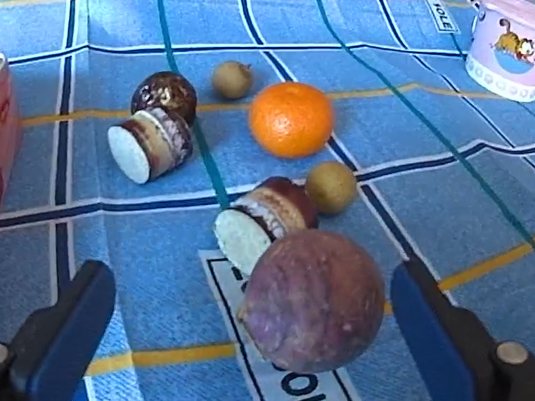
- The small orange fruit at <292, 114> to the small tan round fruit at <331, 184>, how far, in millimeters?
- Somewhere around 46 mm.
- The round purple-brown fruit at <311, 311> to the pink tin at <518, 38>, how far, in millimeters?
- Somewhere around 344 mm.
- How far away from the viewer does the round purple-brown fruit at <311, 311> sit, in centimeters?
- Around 11.3 cm.
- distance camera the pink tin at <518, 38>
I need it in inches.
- It's 12.8 in away.
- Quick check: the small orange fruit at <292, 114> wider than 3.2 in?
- nope
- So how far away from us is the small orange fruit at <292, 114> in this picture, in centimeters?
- 22.6 cm from the camera.
